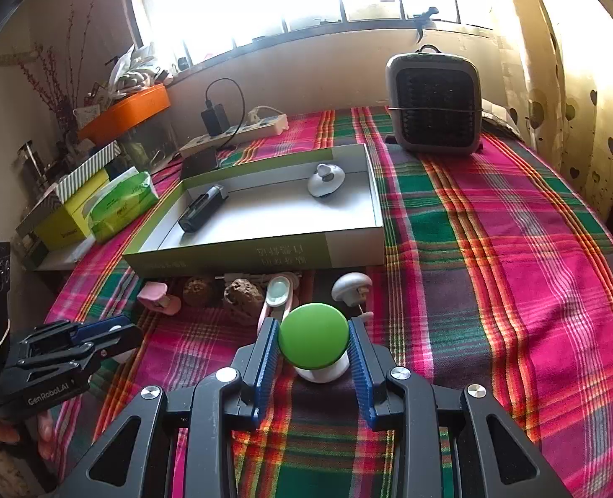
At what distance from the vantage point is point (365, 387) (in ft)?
0.242

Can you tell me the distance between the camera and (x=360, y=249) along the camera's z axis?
0.170 meters

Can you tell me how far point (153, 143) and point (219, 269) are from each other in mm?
589

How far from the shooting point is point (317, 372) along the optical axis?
0.412 ft

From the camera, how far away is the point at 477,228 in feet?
0.602

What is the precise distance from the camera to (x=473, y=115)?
0.227m

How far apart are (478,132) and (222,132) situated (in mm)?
490

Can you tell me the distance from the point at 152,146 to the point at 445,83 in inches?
26.54

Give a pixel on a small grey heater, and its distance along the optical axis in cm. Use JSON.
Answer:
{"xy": [435, 105], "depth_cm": 24.1}

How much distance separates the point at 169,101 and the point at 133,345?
711mm

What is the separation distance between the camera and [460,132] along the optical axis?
0.814ft

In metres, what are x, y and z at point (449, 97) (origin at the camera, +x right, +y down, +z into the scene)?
(0.164, -0.178, 0.228)

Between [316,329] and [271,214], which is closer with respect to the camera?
[316,329]

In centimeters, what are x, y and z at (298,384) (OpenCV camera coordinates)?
(-0.4, 7.5, 13.0)

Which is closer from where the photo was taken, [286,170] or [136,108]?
[286,170]

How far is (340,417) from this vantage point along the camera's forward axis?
112mm

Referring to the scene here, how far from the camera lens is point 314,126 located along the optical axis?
0.469m

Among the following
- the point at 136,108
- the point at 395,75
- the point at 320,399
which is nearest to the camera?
the point at 320,399
